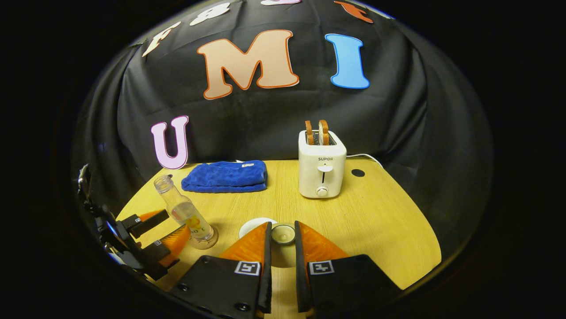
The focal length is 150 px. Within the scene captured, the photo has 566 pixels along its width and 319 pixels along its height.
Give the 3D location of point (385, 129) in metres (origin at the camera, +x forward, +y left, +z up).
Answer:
(0.498, -0.459, 0.174)

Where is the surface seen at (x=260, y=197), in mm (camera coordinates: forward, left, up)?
(436, 73, -123)

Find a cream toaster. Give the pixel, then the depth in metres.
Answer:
[321,168], 0.338 metres

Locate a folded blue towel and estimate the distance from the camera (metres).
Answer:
(226, 176), 0.512 metres

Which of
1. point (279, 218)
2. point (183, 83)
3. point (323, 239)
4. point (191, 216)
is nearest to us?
point (323, 239)

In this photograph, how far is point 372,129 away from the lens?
51.6 cm

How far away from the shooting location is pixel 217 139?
62.9 cm

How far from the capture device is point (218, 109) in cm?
53.7

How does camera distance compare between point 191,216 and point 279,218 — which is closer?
point 191,216

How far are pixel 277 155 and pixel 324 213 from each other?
395 mm

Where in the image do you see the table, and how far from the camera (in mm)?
(376,222), 288 mm

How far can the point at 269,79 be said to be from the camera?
0.460m

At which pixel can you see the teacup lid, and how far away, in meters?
[283, 233], 0.128 meters

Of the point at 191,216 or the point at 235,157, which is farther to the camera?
the point at 235,157

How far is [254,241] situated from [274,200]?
0.323 m

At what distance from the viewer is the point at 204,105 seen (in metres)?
0.516

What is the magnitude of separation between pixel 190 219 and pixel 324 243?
0.265m

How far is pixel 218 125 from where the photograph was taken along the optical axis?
58.5cm

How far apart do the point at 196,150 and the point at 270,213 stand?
57.1 centimetres

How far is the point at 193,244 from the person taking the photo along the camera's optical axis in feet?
0.814

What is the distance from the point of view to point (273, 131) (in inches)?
23.71
